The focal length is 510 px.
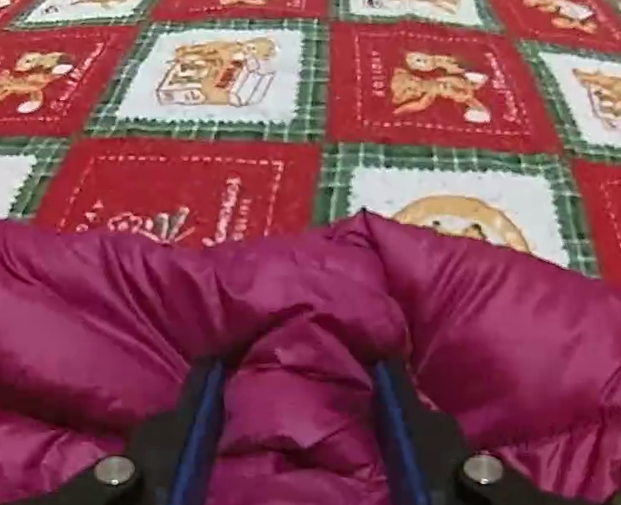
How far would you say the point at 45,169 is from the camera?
0.558 feet

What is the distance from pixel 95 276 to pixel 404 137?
0.118m

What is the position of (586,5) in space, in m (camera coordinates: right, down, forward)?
(0.172, -0.151, 0.254)

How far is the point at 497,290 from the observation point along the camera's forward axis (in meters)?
0.116

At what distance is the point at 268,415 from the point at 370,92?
13.8 cm

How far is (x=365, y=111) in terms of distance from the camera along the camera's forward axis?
18.8cm

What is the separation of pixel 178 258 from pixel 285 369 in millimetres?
36

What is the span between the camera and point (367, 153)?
0.571 feet

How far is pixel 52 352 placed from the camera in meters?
0.107

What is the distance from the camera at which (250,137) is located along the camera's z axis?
17.9cm

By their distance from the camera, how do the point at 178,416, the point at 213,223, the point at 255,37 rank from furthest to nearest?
the point at 255,37 → the point at 213,223 → the point at 178,416

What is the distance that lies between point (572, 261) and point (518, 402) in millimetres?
62

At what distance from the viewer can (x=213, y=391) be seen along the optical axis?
0.328ft

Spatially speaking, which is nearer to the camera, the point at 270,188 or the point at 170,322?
the point at 170,322

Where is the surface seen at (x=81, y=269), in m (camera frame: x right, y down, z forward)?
(-0.057, 0.004, 0.117)

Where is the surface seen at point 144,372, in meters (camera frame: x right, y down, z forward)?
(-0.039, 0.028, 0.112)

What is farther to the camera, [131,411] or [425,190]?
[425,190]

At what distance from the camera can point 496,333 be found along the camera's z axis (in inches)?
4.39

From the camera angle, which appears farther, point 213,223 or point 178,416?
point 213,223

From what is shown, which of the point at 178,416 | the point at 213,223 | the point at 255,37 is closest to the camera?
the point at 178,416

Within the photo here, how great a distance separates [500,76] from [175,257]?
0.164m

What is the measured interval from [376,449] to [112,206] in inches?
4.49

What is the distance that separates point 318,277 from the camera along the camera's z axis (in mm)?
117
